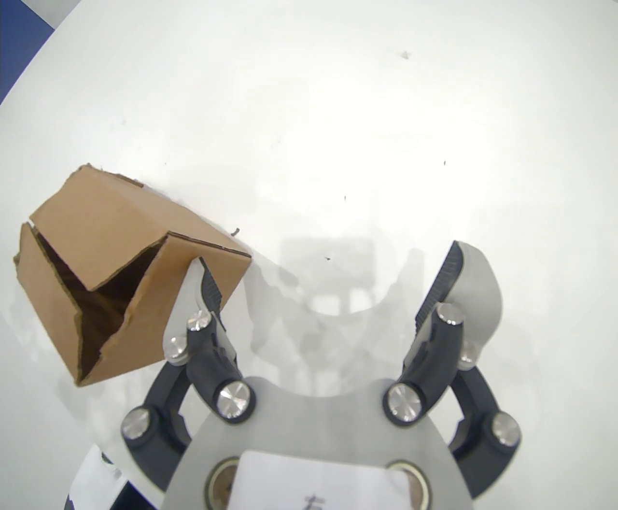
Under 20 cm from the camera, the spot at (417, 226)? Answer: Yes.
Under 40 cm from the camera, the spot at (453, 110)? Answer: Yes.
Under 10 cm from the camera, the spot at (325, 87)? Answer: No.
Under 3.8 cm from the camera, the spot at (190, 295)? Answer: No.
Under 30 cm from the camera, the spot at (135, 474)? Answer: Yes.
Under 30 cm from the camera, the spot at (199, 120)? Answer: Yes.
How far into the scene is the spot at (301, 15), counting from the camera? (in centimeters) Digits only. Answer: 22.0
